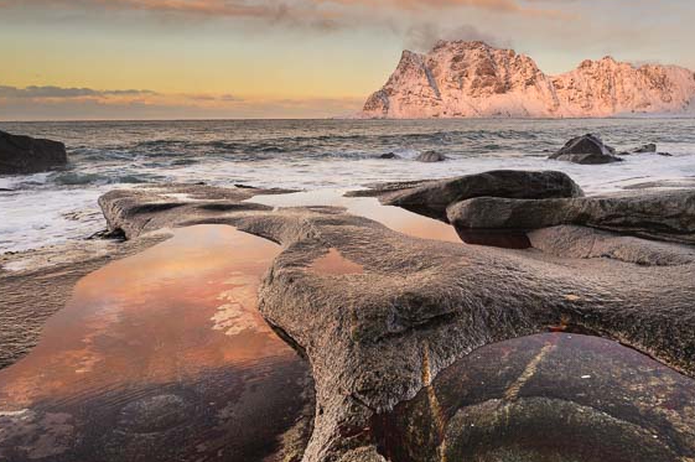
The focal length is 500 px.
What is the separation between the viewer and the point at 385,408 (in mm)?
2569

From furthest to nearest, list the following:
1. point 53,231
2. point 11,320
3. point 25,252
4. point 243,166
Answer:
point 243,166 → point 53,231 → point 25,252 → point 11,320

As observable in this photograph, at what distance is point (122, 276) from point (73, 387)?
7.81 feet

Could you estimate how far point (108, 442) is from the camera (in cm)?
274

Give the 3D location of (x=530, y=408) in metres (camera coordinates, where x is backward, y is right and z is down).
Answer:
(-2.47, 1.01, 0.96)

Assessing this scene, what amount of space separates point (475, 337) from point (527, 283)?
2.72ft

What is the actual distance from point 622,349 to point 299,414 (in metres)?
2.04

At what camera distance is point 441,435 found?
2.40 metres

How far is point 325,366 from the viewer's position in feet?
10.3

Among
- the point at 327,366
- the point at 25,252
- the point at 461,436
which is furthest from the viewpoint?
the point at 25,252

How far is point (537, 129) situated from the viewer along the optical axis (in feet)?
196

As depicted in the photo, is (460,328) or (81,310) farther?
(81,310)

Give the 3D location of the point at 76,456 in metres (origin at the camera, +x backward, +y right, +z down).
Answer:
(-2.66, -1.28, 1.13)

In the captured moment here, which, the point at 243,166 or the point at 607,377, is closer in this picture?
the point at 607,377

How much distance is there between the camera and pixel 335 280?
406 cm

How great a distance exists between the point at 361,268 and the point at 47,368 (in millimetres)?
2365

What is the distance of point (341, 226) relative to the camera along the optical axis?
6137 mm

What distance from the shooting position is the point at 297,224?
21.2 ft

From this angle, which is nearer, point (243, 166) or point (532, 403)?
point (532, 403)

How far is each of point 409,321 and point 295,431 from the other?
0.93 meters

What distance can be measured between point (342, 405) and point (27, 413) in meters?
1.81

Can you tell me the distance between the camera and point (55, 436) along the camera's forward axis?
9.34ft

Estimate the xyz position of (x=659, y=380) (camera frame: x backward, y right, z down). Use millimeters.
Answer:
(-2516, 1812, 867)
